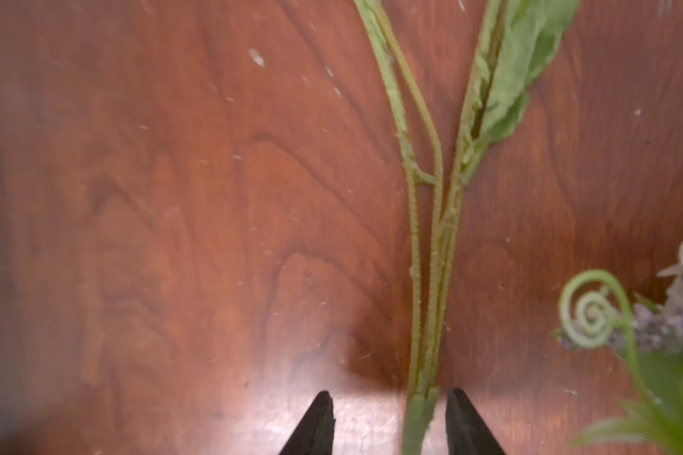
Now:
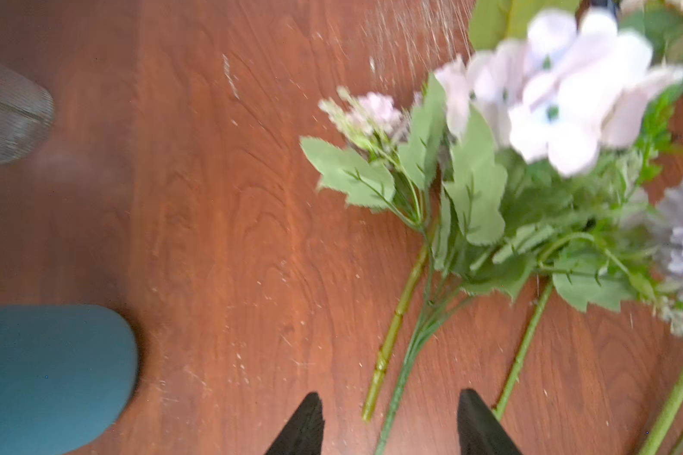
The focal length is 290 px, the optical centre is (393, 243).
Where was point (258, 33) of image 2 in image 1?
out of view
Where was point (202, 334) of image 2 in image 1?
out of view
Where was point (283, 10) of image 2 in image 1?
out of view
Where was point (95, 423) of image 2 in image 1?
out of view
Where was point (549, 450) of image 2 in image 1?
out of view
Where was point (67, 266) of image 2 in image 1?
out of view
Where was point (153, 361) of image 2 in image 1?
out of view
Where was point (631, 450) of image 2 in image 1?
out of view
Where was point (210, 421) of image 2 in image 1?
out of view
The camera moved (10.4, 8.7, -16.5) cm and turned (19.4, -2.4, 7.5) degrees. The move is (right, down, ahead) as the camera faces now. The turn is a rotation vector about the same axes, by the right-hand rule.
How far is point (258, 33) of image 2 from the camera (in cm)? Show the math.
In image 1: out of view, so can't triangulate
Depth ≈ 30.9 cm
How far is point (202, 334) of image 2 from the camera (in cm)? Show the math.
In image 1: out of view, so can't triangulate
Depth ≈ 24.1 cm
